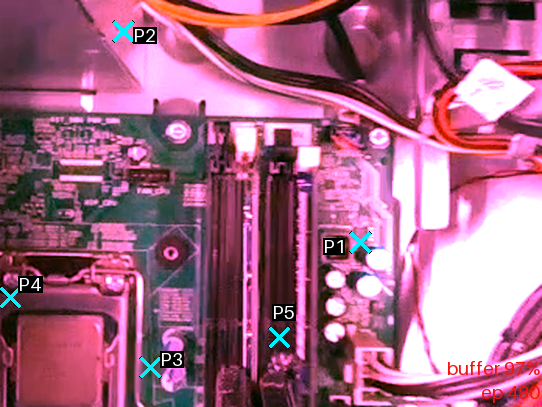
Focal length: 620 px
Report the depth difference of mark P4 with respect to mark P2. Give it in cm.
about 4.2 centimeters
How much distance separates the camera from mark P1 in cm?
about 22.7 centimeters
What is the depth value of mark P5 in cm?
about 21.8 centimeters
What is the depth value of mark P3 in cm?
about 22.2 centimeters
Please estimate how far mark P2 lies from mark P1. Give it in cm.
about 11.2 centimeters
